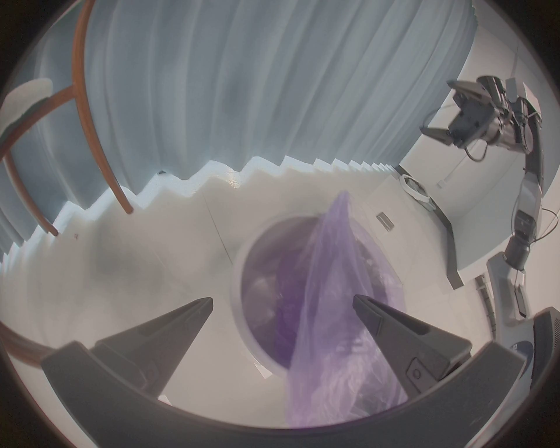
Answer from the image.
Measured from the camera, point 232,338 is 0.280 metres away.
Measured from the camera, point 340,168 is 0.990 metres away.
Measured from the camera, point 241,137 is 0.474 metres away.
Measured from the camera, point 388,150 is 1.130 metres away.
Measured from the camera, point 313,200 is 0.678 metres away.
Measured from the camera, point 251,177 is 0.632 metres away.
